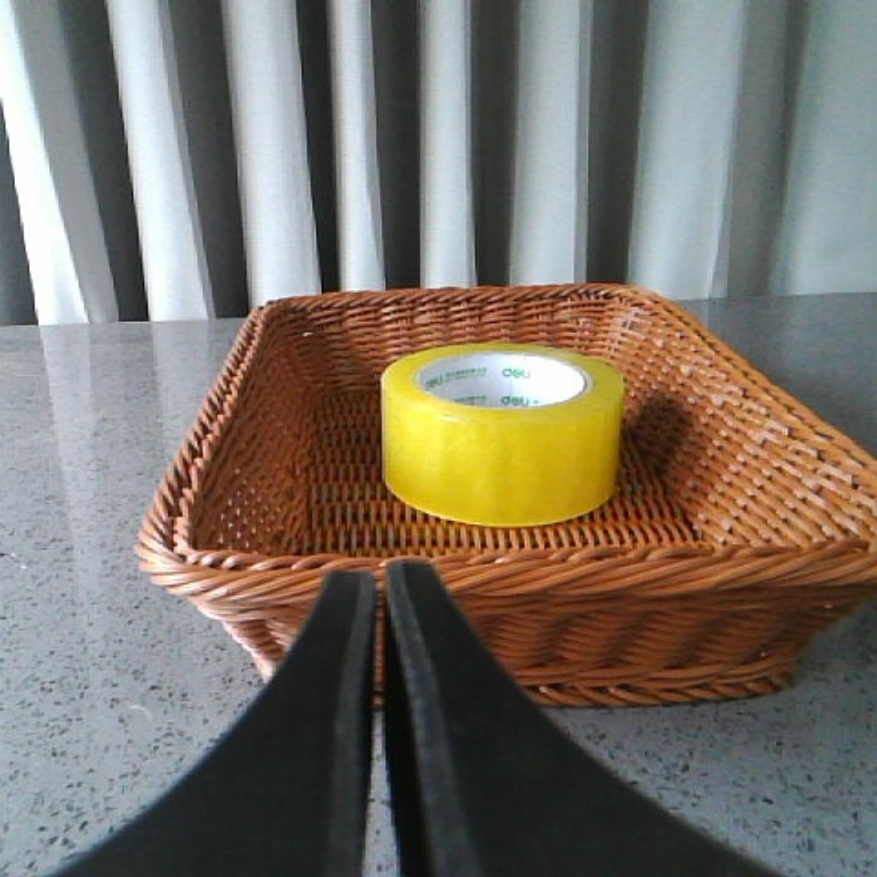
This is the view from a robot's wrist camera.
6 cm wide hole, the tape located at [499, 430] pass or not no
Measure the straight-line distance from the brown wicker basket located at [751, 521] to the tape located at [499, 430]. 10.3 cm
